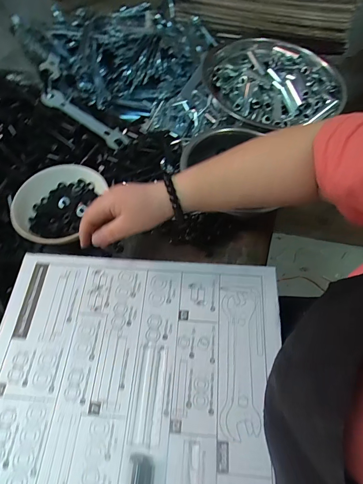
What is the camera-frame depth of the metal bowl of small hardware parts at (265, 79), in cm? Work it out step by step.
Edges: (204, 84), (345, 84)
Real size parallel to the image plane: about 25.9 cm
Apparent size = 345 - 204 = 141 px
Focal length: about 330 px
Depth = focal length * real size / apparent size = 330 * 25.9 / 141 = 60.6 cm
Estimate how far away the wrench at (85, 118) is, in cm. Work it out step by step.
Edges: (43, 92), (124, 145)
Real size parallel to the image plane: about 15.8 cm
Apparent size = sqrt((124 - 43)^2 + (145 - 92)^2) = 97 px
Depth = focal length * real size / apparent size = 330 * 15.8 / 97 = 53.8 cm
